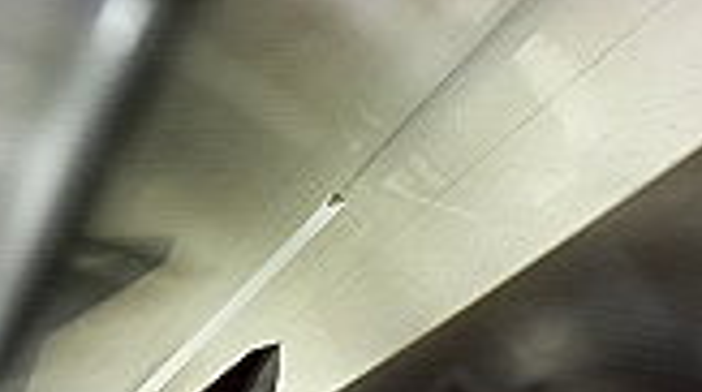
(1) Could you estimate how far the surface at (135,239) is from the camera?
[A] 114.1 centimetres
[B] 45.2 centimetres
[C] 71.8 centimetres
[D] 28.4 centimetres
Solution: D
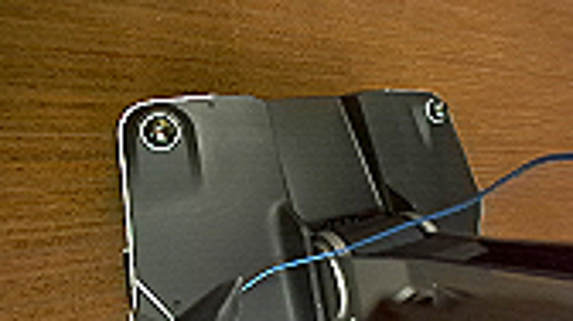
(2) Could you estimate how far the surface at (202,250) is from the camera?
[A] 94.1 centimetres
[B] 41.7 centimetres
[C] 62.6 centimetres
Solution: B
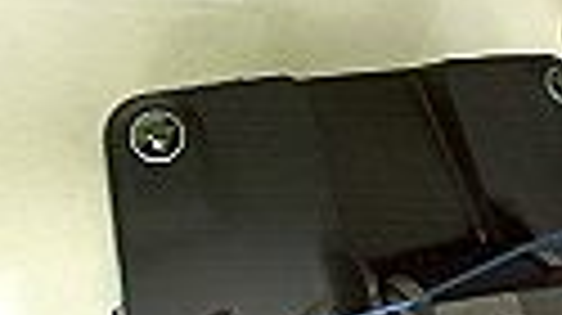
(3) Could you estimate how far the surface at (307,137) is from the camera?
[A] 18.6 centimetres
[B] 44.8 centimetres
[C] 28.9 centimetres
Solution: B
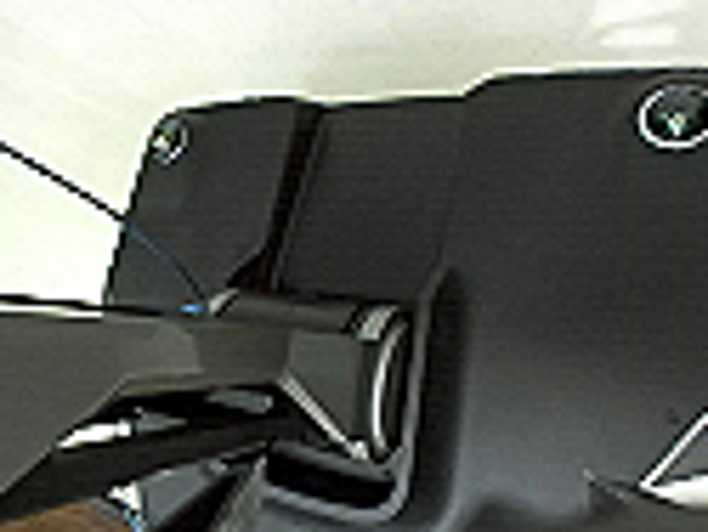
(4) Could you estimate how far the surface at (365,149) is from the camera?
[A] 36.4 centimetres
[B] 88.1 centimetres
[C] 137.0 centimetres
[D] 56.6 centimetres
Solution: D
